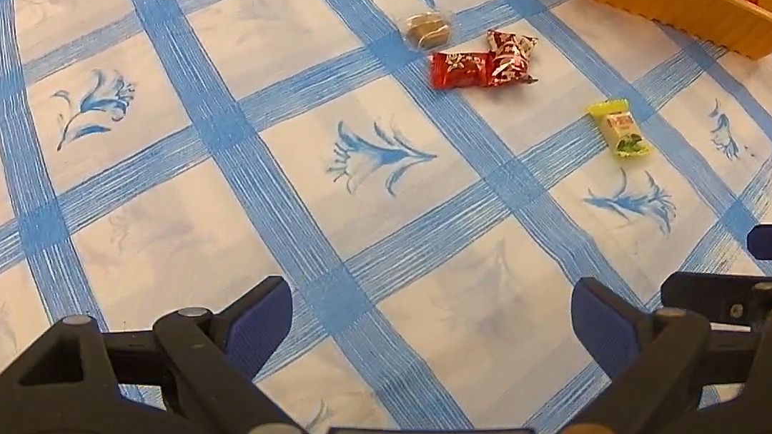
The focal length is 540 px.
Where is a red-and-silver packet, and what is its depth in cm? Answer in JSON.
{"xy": [510, 54], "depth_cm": 33.3}
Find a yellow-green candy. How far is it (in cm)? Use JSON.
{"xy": [622, 130], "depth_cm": 32.3}
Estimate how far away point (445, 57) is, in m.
0.323
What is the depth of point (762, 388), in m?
0.063
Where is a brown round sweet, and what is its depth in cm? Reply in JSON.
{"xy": [426, 29], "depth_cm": 34.0}
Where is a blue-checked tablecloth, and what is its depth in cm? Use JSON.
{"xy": [174, 103], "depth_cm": 28.2}
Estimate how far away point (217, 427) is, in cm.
6.2
